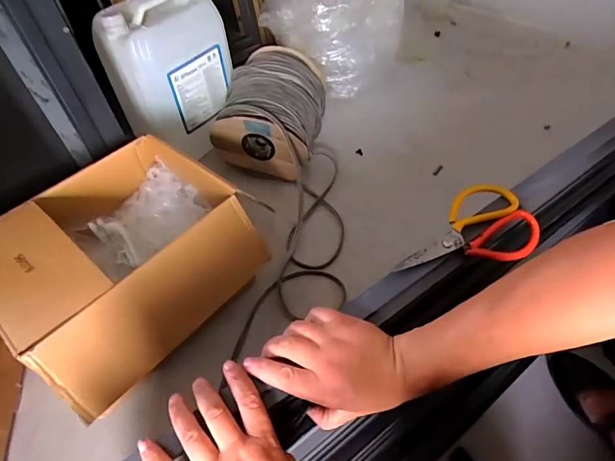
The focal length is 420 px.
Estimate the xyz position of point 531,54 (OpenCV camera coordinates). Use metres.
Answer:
(0.813, -0.639, 1.510)

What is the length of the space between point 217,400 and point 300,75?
3.026 ft

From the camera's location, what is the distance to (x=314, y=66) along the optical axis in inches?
45.37

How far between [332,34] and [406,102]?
462 mm

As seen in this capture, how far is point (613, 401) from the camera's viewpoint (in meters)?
0.67

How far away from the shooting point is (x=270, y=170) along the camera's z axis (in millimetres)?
1160

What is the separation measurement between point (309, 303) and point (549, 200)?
0.52 meters

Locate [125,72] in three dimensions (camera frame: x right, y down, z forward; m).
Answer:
(-0.449, -0.390, 1.028)

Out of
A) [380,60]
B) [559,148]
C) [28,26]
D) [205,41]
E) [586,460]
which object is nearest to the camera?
[586,460]

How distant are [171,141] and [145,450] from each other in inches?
40.56

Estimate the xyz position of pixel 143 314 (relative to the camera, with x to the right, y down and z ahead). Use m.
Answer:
(-0.253, 0.130, 0.641)

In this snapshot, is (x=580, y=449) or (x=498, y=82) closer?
(x=580, y=449)

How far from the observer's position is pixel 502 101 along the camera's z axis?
1.53 metres

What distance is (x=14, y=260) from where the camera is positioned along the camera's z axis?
0.66 metres

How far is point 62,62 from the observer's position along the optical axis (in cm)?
81.8

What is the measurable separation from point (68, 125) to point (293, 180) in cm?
55.6

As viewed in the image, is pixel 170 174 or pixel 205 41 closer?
pixel 170 174

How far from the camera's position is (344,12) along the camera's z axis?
45.83 inches

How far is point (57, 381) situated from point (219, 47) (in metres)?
0.87

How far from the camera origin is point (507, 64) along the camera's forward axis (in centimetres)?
150.7

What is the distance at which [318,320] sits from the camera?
16.29 inches

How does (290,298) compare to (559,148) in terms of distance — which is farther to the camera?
(559,148)

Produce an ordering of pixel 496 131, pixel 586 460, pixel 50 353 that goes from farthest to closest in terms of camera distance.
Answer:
pixel 496 131, pixel 586 460, pixel 50 353
